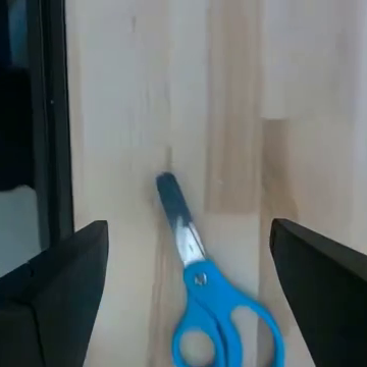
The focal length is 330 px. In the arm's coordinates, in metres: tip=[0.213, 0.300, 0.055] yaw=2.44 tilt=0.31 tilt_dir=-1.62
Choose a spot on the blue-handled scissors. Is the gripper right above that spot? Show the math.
Blue-handled scissors: pixel (204, 297)
Where the gripper would land: (209, 205)
Error right in the picture ≈ -0.001 m
Error up in the picture ≈ -0.047 m
Picture right, in the arm's axes = (cos(yaw), sin(yaw)) = (cos(2.44), sin(2.44)) = (-0.764, 0.645)
Picture up, in the arm's axes = (-sin(yaw), cos(yaw)) = (-0.645, -0.764)
Move = error right × picture right + error up × picture up = -0.001 × (-0.764, 0.645) + (-0.047) × (-0.645, -0.764) = (0.031, 0.035) m
New position = tip + move = (0.213, 0.300) + (0.031, 0.035) = (0.244, 0.335) m
Length of the move = √(0.031² + 0.035²) = 0.047 m
Lined up (within 0.02 m)? 0.047 ≥ 0.02, so no
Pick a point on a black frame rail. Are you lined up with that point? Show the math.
Black frame rail: pixel (51, 122)
Where the gripper would land: (209, 205)
Error right in the picture ≈ -0.082 m
Error up in the picture ≈ 0.042 m
Picture right, in the arm's axes = (cos(yaw), sin(yaw)) = (cos(2.44), sin(2.44)) = (-0.764, 0.645)
Picture up, in the arm's axes = (-sin(yaw), cos(yaw)) = (-0.645, -0.764)
Move = error right × picture right + error up × picture up = -0.082 × (-0.764, 0.645) + 0.042 × (-0.645, -0.764) = (0.036, -0.085) m
New position = tip + move = (0.213, 0.300) + (0.036, -0.085) = (0.249, 0.215) m
Length of the move = √(0.036² + (-0.085)²) = 0.092 m
Lined up (within 0.02 m)? 0.092 ≥ 0.02, so no
